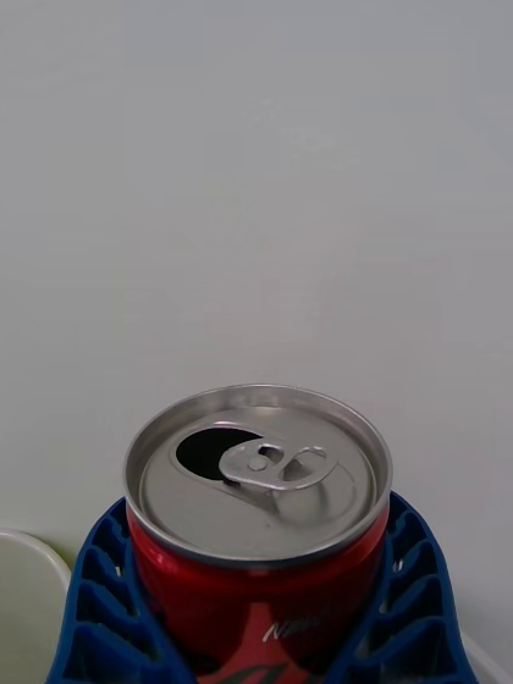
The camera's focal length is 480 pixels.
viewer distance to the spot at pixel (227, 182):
18.8 cm.
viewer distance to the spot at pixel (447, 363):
19.4 cm.
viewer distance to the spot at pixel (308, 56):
16.8 cm.
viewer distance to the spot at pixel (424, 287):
18.6 cm.
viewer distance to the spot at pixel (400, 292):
18.9 cm.
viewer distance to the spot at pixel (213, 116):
18.2 cm.
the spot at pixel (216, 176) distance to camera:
18.8 cm.
